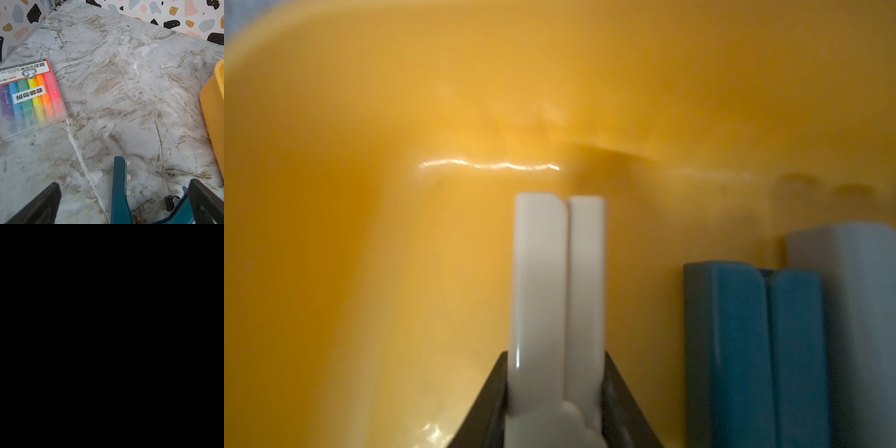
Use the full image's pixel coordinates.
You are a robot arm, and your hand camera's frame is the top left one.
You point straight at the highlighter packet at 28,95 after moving 15.8 cm left and 1.8 cm up.
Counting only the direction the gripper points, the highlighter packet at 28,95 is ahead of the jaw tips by 14.6 cm.
